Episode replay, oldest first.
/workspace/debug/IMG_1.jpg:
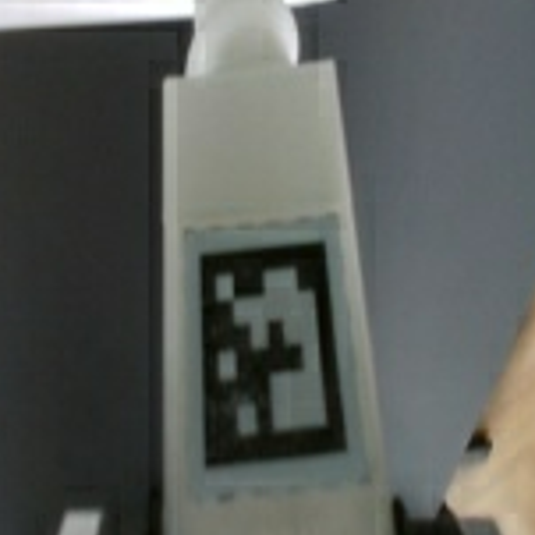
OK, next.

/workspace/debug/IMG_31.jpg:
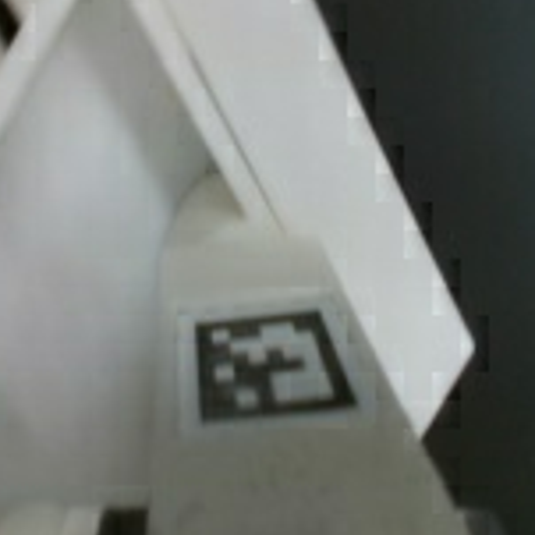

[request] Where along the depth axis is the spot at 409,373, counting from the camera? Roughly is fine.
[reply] 5 in.
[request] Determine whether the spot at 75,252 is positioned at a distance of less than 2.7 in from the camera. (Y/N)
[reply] N.
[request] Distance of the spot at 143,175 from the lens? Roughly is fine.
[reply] 5 in.
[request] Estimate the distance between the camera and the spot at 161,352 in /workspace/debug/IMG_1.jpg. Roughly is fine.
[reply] 12 in.
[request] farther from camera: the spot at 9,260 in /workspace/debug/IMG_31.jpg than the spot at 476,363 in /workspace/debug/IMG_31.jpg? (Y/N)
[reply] N.
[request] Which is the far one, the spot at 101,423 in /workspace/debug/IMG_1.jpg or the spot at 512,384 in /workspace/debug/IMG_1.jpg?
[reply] The spot at 512,384 in /workspace/debug/IMG_1.jpg.
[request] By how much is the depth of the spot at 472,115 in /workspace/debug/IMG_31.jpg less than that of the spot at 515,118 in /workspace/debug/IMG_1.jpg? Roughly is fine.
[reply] 5 in.
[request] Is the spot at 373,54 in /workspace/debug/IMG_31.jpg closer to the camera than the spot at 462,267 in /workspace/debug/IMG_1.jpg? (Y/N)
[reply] Y.
